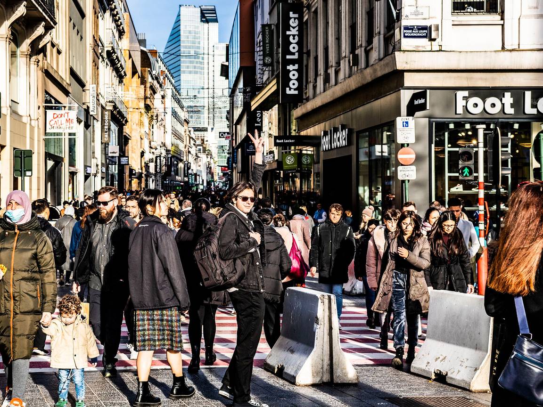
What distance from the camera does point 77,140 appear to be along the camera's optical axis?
4540 cm

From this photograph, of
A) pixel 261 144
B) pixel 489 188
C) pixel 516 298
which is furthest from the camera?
pixel 489 188

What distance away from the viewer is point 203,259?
6.82 m

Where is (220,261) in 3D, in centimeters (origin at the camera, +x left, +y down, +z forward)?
(44, 50, 686)

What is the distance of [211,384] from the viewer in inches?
318

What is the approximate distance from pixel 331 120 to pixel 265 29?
23094 mm

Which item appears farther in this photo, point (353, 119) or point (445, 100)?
point (353, 119)

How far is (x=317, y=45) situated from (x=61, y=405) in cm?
2803

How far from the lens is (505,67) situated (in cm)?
2094

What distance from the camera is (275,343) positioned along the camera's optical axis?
29.3ft

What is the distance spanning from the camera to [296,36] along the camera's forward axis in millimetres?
34270

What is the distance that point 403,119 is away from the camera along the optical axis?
58.7ft

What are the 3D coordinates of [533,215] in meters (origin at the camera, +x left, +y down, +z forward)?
(-1.39, 0.06, 4.22)

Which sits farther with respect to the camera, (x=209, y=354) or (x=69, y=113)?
(x=69, y=113)

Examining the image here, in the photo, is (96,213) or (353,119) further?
(353,119)

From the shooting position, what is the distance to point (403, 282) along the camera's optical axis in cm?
940

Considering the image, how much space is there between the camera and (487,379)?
7994mm

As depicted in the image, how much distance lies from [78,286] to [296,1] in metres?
31.4

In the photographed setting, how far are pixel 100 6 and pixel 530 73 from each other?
44.3m

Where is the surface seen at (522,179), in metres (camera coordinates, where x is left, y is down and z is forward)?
(-6.71, -0.64, 21.20)

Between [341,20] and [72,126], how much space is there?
475 inches

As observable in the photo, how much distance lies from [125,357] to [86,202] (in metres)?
13.5

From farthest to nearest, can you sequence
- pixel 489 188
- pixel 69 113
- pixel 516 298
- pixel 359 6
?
pixel 69 113
pixel 359 6
pixel 489 188
pixel 516 298
